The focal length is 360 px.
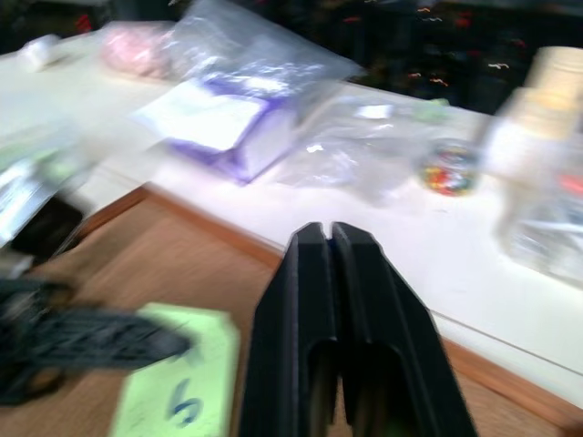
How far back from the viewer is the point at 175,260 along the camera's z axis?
0.980 ft

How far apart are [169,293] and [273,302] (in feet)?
0.741

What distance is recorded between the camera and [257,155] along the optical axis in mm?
395

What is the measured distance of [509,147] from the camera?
1.241 ft

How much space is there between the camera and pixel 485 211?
0.354m

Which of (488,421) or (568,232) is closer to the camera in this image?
(488,421)

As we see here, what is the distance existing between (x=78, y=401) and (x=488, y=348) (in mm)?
261

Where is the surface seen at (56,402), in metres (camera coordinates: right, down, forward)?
(-0.135, 0.109, 0.207)

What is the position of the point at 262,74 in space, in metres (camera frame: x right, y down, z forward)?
(-0.033, -0.195, 0.483)

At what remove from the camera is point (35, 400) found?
0.684 feet

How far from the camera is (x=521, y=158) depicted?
37.4 cm

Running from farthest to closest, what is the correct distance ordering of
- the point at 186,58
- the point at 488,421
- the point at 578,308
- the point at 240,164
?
the point at 186,58 → the point at 240,164 → the point at 578,308 → the point at 488,421

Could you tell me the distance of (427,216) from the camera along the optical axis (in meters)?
0.350

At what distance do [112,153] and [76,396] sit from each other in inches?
12.59

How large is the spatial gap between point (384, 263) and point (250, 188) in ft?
1.062

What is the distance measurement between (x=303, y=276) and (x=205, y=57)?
1.721 feet

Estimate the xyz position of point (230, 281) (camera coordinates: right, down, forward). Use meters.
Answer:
(-0.045, 0.050, 0.281)

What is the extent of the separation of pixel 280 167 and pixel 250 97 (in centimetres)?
8.4

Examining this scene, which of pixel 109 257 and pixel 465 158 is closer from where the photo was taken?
pixel 109 257

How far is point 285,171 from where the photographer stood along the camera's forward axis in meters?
0.404

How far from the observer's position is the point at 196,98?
1.297ft

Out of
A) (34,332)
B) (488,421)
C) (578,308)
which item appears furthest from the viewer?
(578,308)

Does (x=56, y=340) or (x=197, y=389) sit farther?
(x=197, y=389)
